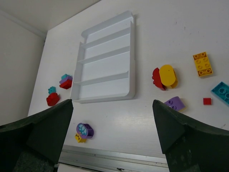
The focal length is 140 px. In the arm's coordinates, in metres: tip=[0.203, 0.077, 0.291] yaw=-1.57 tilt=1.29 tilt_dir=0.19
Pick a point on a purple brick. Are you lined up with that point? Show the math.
Purple brick: at (174, 103)
Spot straight below the gripper: (174, 123)
Offset right in the image ~ 0.014 m
Offset up in the image ~ 0.045 m
Image right, in the arm's axes = (cos(yaw), sin(yaw)) = (cos(-1.57), sin(-1.57)) = (0.001, -1.000)
Image up, in the arm's axes = (-sin(yaw), cos(yaw)) = (1.000, 0.001)
Move = offset right * image right + offset up * image up = 0.014 * (0.001, -1.000) + 0.045 * (1.000, 0.001) = (0.045, -0.014) m
New position = tip + move = (0.203, 0.077) + (0.045, -0.014) = (0.248, 0.063) m
Length of the move = sqrt(0.045**2 + (-0.014)**2) = 0.047 m
Lined up (within 0.02 m)? 0.047 >= 0.02, so no
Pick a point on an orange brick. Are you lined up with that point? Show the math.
Orange brick: at (202, 64)
Spot straight below the gripper: (174, 123)
Offset right in the image ~ 0.091 m
Offset up in the image ~ 0.138 m
Image right, in the arm's axes = (cos(yaw), sin(yaw)) = (cos(-1.57), sin(-1.57)) = (0.001, -1.000)
Image up, in the arm's axes = (-sin(yaw), cos(yaw)) = (1.000, 0.001)
Move = offset right * image right + offset up * image up = 0.091 * (0.001, -1.000) + 0.138 * (1.000, 0.001) = (0.138, -0.091) m
New position = tip + move = (0.203, 0.077) + (0.138, -0.091) = (0.341, -0.014) m
Length of the move = sqrt(0.138**2 + (-0.091)**2) = 0.165 m
Lined up (within 0.02 m)? 0.165 >= 0.02, so no
